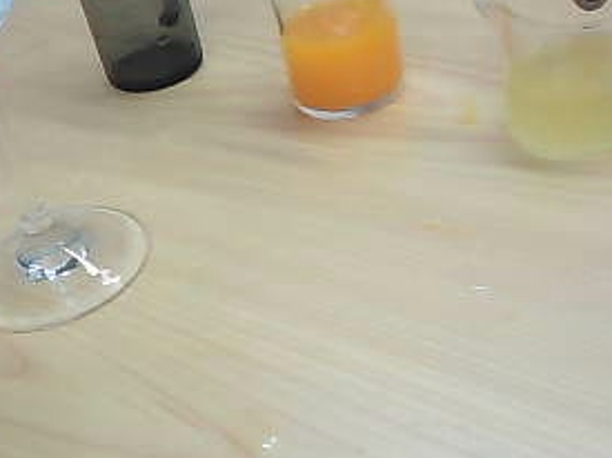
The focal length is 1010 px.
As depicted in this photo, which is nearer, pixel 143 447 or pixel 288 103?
pixel 143 447

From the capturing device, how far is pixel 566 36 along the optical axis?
0.383m

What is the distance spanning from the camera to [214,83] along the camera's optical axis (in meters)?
0.495

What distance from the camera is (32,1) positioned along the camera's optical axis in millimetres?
632

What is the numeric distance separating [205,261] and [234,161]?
2.70 inches

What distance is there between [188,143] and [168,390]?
0.157 meters

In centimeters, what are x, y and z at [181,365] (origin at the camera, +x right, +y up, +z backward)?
(-4.1, -4.5, -33.3)

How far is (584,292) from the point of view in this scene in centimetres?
32.7

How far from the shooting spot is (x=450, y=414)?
29.4 cm

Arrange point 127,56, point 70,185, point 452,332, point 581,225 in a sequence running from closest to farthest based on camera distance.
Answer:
1. point 452,332
2. point 581,225
3. point 70,185
4. point 127,56

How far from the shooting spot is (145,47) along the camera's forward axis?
0.491m

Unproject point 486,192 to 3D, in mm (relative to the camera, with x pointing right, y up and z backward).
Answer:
(67, 13, -381)

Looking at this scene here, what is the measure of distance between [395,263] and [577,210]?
0.067 meters

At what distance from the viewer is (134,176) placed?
0.438 metres

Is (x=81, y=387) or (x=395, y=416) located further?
(x=81, y=387)

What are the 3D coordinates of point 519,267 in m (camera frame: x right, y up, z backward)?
(0.072, -0.013, -0.342)

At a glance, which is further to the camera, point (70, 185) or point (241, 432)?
point (70, 185)

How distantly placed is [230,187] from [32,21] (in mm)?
251

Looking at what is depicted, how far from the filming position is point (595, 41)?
0.386 meters

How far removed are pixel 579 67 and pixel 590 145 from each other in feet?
0.094

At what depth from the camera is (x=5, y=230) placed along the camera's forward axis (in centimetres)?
42.2

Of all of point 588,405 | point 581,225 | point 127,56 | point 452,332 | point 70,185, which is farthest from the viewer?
point 127,56

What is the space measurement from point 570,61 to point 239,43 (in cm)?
19.8
